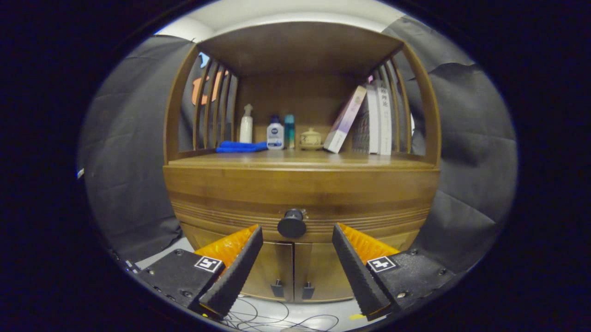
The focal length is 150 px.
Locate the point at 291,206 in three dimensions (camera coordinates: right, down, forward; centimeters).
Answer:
(-1.2, 6.6, 21.8)

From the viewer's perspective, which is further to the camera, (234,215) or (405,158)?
(405,158)

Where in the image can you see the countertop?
[300, 160]

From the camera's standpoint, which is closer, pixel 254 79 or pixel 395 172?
pixel 395 172

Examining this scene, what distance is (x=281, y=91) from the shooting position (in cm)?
50.0

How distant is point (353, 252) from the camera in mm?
91

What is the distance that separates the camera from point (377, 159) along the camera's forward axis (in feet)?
0.895

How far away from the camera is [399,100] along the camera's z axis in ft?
0.949

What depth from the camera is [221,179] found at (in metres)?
0.209

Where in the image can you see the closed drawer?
(300, 193)

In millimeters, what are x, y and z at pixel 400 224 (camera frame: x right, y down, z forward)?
(189, 121, 212)

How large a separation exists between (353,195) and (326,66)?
510 millimetres

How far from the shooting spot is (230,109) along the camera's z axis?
483 millimetres

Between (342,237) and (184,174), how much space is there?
27.2 cm

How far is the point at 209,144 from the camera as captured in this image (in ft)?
1.222

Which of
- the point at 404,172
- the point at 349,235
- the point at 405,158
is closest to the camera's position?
the point at 349,235

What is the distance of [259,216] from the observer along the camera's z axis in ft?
0.722

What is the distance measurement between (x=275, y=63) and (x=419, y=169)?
0.545 meters

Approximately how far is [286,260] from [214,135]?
42.8 centimetres
